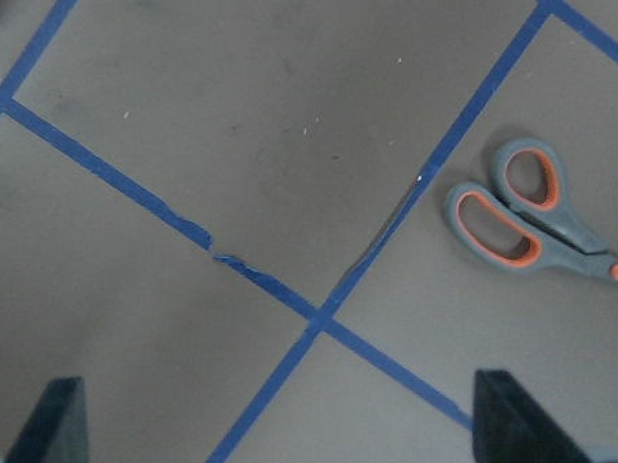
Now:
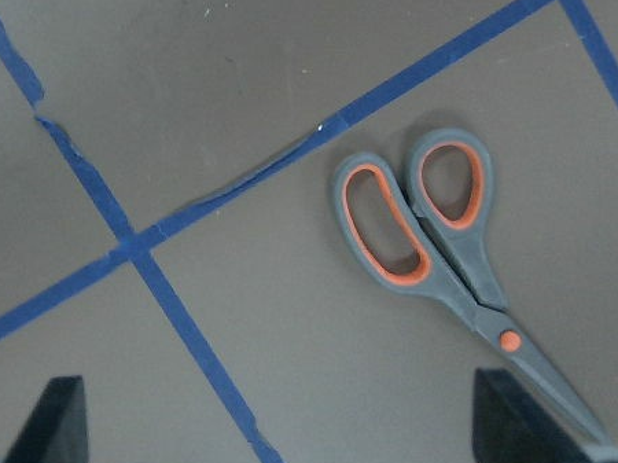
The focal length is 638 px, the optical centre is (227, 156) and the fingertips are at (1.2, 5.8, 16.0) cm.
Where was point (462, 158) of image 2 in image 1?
[530, 157]
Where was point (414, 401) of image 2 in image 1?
[567, 343]
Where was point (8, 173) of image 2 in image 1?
[210, 305]
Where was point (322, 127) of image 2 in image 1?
[420, 177]
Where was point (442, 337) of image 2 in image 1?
[568, 289]
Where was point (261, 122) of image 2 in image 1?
[376, 192]
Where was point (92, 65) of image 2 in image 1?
[238, 203]
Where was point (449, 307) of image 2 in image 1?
[566, 267]
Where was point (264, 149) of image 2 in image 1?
[385, 210]
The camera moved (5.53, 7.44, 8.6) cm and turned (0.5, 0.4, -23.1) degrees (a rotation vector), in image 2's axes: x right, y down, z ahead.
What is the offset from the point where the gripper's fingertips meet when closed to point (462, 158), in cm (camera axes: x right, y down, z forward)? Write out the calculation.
Same point in image 1: (530, 157)
Lens distortion: small
Corrected for the turn = (530, 157) rotated by (-0.5, -0.4, 23.1) degrees = (499, 280)
Shift in y = 280 - 158 = 122 px
Pixels from centre = 280 - 156 = 124 px
Depth = (focal length · move down - pixels from centre · move ahead) / shift = (638 · 7.44 - 124 · 8.6) / 122 = (4746.72 - 1066.4) / 122 = 3680.32 / 122 = 30.2 cm
Right of the camera = (x - centre x) · depth / focal length = (462 - 227) · 30.2 / 638 = 11.1 cm
Down from the camera = (y - centre y) · depth / focal length = (158 - 156) · 30.2 / 638 = 0.1 cm
Offset = (right, down, depth) - fingertips = (11.1, 0.1, 30.2) - (1.2, 5.8, 16.0) = (9.9, -5.7, 14.2) cm
Is that point where the fingertips would close? no
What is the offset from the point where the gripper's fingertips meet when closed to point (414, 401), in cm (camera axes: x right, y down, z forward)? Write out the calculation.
Same point in image 1: (567, 343)
Lens distortion: small
Corrected for the turn = (567, 343) rotated by (-0.5, -0.4, 23.1) degrees = (461, 466)
Shift in y = 466 - 401 = 65 px
Pixels from centre = 466 - 156 = 310 px
Depth = (focal length · move down - pixels from centre · move ahead) / shift = (638 · 7.44 - 310 · 8.6) / 65 = (4746.72 - 2666) / 65 = 2080.72 / 65 = 32.0 cm
Right of the camera = (x - centre x) · depth / focal length = (414 - 227) · 32.0 / 638 = 9.4 cm
Down from the camera = (y - centre y) · depth / focal length = (401 - 156) · 32.0 / 638 = 12.3 cm
Offset = (right, down, depth) - fingertips = (9.4, 12.3, 32.0) - (1.2, 5.8, 16.0) = (8.2, 6.5, 16.0) cm
Is that point where the fingertips would close? no
